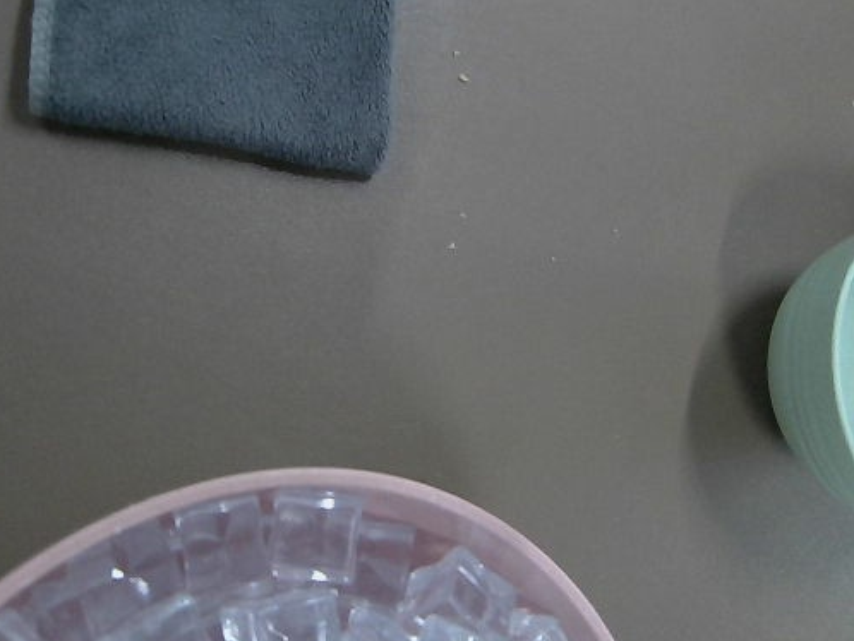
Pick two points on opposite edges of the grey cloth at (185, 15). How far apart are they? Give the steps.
Physical size: about 12.1 cm
Endpoints: (35, 8), (389, 25)
Size in pixels = sqrt((389 - 35)^2 + (25 - 8)^2) = 354 px
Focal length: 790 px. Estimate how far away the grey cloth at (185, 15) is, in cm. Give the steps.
Depth = focal length * physical size / size in pixels = 790 * 12.1 / 354 = 27.0 cm
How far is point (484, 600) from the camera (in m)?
0.208
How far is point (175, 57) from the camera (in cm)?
26.2
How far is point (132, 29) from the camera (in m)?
0.258
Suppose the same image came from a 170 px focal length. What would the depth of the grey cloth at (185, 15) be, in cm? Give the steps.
Depth = focal length * physical size / size in pixels = 170 * 12.1 / 354 = 5.8 cm
